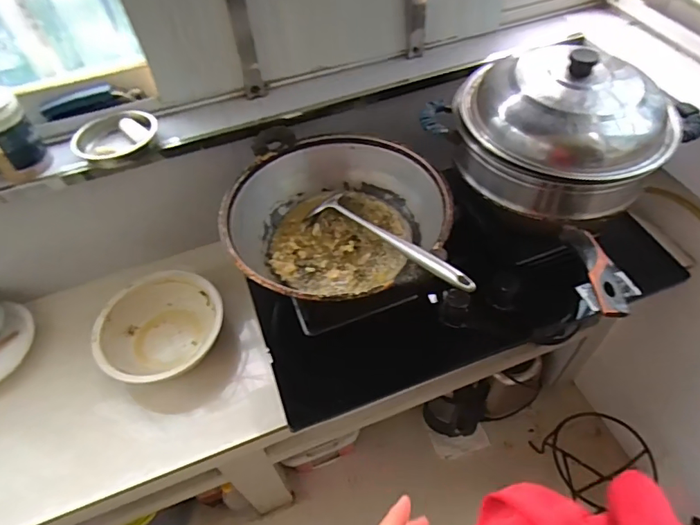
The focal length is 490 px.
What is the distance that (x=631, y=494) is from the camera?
37.1 centimetres

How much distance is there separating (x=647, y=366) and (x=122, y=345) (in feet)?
4.008

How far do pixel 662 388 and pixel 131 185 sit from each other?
4.360ft

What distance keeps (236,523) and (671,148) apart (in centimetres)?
131.2

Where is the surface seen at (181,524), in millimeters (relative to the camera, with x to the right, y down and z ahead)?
(-442, 689, 1286)

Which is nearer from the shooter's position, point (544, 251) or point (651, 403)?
point (544, 251)

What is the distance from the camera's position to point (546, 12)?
3.341ft

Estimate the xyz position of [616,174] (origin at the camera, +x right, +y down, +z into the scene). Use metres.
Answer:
(0.390, -0.129, 0.702)

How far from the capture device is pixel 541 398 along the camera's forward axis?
1.498 meters

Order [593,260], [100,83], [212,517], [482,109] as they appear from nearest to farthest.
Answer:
[593,260], [482,109], [100,83], [212,517]

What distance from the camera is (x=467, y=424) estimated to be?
130.9 cm

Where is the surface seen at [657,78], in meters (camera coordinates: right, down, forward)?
(0.583, -0.349, 0.908)

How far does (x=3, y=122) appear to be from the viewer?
74.2 centimetres

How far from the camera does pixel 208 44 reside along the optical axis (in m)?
0.835

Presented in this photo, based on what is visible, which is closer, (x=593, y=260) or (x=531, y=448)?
(x=593, y=260)

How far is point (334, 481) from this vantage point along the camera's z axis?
138.6 centimetres

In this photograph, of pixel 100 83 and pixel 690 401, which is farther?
pixel 690 401

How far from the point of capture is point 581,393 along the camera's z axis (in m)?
1.441

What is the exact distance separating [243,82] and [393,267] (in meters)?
0.442

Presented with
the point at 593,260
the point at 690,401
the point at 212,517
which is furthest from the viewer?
the point at 212,517

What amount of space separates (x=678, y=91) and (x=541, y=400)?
967mm

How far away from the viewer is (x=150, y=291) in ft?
3.003

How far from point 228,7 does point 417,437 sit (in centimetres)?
117.6
